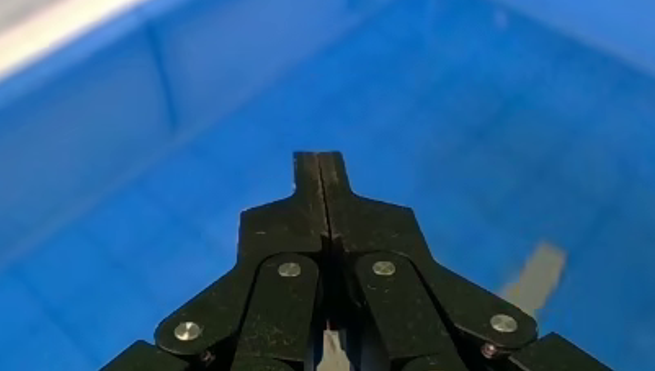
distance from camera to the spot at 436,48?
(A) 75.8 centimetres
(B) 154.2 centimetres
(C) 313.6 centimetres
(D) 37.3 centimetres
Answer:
D
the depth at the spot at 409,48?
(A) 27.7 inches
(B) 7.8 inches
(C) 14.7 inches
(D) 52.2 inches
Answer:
C
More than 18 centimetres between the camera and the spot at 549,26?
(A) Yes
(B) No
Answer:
A
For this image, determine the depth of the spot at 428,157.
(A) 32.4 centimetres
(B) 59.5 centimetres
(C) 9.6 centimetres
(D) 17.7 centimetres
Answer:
A
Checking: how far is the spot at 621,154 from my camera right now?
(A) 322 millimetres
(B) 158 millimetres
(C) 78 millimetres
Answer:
A
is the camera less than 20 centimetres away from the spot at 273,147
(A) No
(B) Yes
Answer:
A
